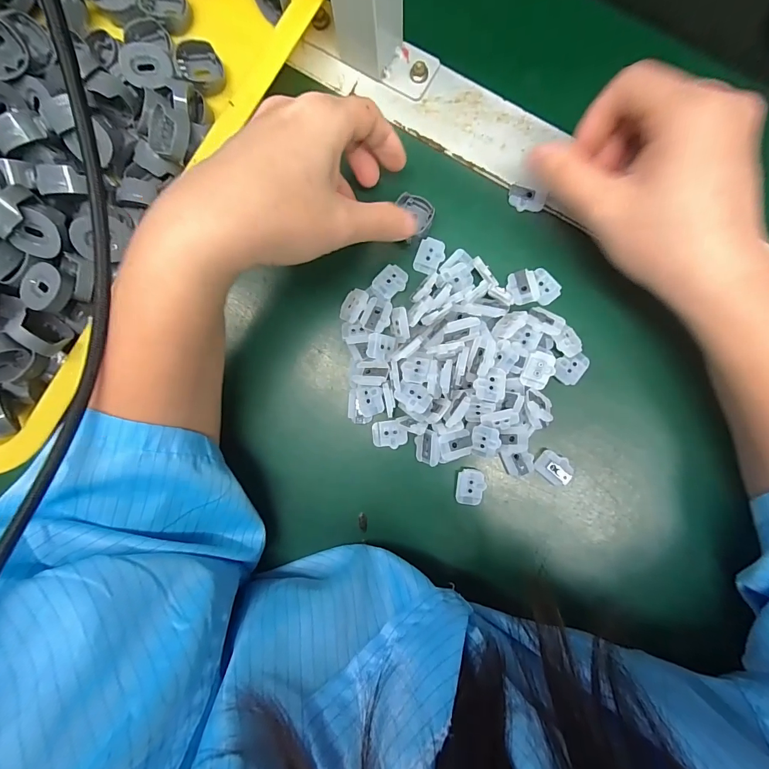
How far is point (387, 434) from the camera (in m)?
0.238
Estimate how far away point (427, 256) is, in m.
0.240
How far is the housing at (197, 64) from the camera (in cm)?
24.2
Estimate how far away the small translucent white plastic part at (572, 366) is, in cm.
23.7
